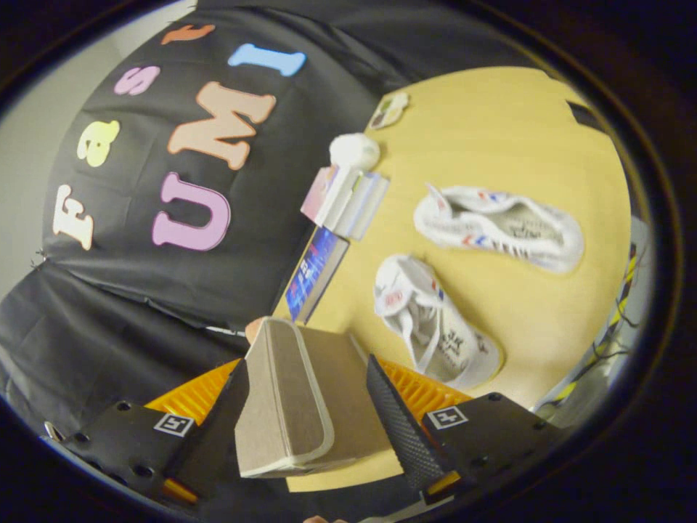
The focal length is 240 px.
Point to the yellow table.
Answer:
(491, 123)

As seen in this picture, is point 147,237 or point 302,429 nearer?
point 302,429

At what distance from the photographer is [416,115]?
0.515 metres

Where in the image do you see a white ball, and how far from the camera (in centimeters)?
(353, 151), 55.3 centimeters

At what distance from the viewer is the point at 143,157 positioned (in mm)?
588

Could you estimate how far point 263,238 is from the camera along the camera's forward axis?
3.053 feet

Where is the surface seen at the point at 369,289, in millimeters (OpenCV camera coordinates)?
(41, 61, 458)

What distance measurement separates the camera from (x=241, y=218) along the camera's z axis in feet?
2.827

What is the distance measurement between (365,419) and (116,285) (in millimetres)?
1177

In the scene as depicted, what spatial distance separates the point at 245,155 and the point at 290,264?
22.03 inches

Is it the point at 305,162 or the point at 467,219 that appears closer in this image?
the point at 467,219

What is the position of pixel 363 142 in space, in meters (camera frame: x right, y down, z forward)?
(0.052, -0.357, 0.553)

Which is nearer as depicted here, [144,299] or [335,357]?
[335,357]

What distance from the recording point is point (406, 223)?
0.429 m

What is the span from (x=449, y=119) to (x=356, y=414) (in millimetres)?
620

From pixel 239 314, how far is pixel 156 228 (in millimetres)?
586

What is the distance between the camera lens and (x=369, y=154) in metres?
0.558

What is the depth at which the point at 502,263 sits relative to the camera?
0.785 feet

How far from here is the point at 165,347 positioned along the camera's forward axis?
2.200 feet
